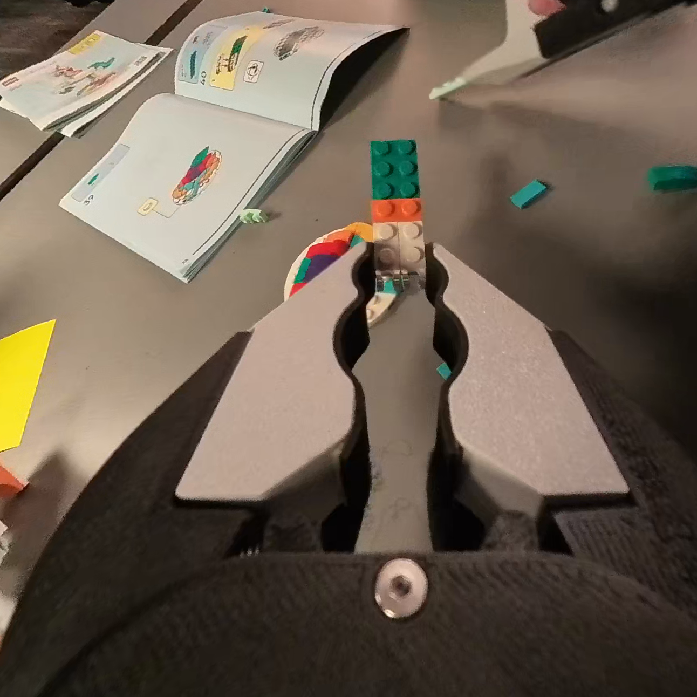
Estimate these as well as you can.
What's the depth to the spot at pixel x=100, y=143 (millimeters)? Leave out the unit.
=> 377
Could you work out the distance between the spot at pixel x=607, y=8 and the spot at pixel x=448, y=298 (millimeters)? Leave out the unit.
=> 133
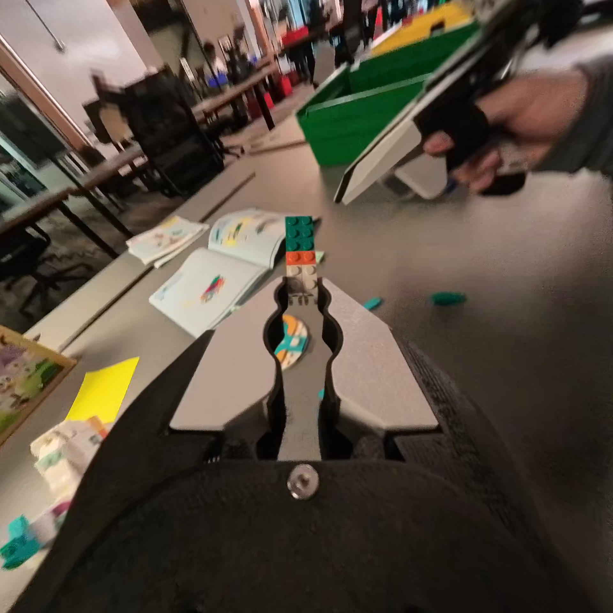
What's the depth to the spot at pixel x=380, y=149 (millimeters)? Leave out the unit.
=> 181
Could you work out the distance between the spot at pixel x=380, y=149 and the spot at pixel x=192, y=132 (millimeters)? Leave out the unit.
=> 2260
